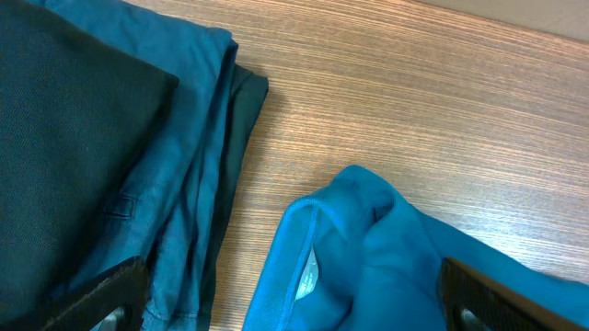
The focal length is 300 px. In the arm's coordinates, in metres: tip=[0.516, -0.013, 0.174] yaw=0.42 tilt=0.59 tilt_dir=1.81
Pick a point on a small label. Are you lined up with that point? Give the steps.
Small label: pixel (309, 276)
Where the gripper would land: (269, 226)
Gap right in the picture ≈ 0.037 m
Gap up in the picture ≈ -0.043 m
Picture right, in the arm's axes = (cos(yaw), sin(yaw)) = (cos(0.42), sin(0.42)) = (0.913, 0.408)
Picture up, in the arm's axes = (-sin(yaw), cos(yaw)) = (-0.408, 0.913)
Move = gap right × picture right + gap up × picture up = 0.037 × (0.913, 0.408) + (-0.043) × (-0.408, 0.913) = (0.051, -0.024) m
Goal = tip + move = (0.516, -0.013) + (0.051, -0.024) = (0.567, -0.037) m
Distance to move = √(0.051² + (-0.024)²) = 0.056 m
Lined up (within 0.02 m)? 0.056 ≥ 0.02, so no
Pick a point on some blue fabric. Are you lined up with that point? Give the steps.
Blue fabric: pixel (381, 245)
Where the gripper would land: (269, 226)
Gap right in the picture ≈ 0.097 m
Gap up in the picture ≈ -0.014 m
Picture right, in the arm's axes = (cos(yaw), sin(yaw)) = (cos(0.42), sin(0.42)) = (0.913, 0.408)
Picture up, in the arm's axes = (-sin(yaw), cos(yaw)) = (-0.408, 0.913)
Move = gap right × picture right + gap up × picture up = 0.097 × (0.913, 0.408) + (-0.014) × (-0.408, 0.913) = (0.094, 0.027) m
Goal = tip + move = (0.516, -0.013) + (0.094, 0.027) = (0.610, 0.014) m
Distance to move = √(0.094² + 0.027²) = 0.098 m
Lined up (within 0.02 m)? 0.098 ≥ 0.02, so no
